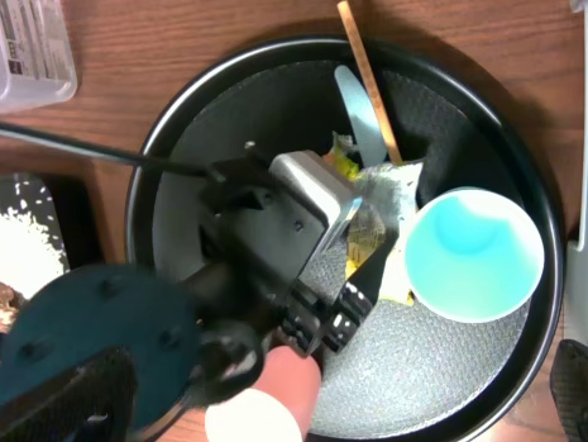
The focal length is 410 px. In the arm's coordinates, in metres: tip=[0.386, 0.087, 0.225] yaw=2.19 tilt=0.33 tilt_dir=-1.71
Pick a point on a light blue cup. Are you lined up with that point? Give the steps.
Light blue cup: pixel (474, 245)
Going straight down, the gripper lands at: (418, 212)
Gap right in the image ≈ 0.041 m
Gap up in the image ≈ -0.020 m
Image right, in the arm's axes = (cos(yaw), sin(yaw)) = (cos(2.19), sin(2.19)) = (-0.580, 0.814)
Image up, in the arm's axes = (-sin(yaw), cos(yaw)) = (-0.814, -0.580)
Move = gap right × image right + gap up × image up = 0.041 × (-0.580, 0.814) + (-0.020) × (-0.814, -0.580) = (-0.007, 0.045) m
Target = tip + move = (0.386, 0.087) + (-0.007, 0.045) = (0.379, 0.132) m
Distance to move = √((-0.007)² + 0.045²) = 0.046 m
Lined up (within 0.02 m)? 0.046 ≥ 0.02, so no
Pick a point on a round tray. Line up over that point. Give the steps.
Round tray: pixel (429, 375)
Going straight down, the gripper lands at: (418, 212)
Gap right in the image ≈ 0.014 m
Gap up in the image ≈ -0.138 m
Image right, in the arm's axes = (cos(yaw), sin(yaw)) = (cos(2.19), sin(2.19)) = (-0.580, 0.814)
Image up, in the arm's axes = (-sin(yaw), cos(yaw)) = (-0.814, -0.580)
Move = gap right × image right + gap up × image up = 0.014 × (-0.580, 0.814) + (-0.138) × (-0.814, -0.580) = (0.104, 0.091) m
Target = tip + move = (0.386, 0.087) + (0.104, 0.091) = (0.490, 0.178) m
Distance to move = √(0.104² + 0.091²) = 0.138 m
Lined up before moving (within 0.02 m)? 0.138 ≥ 0.02, so no
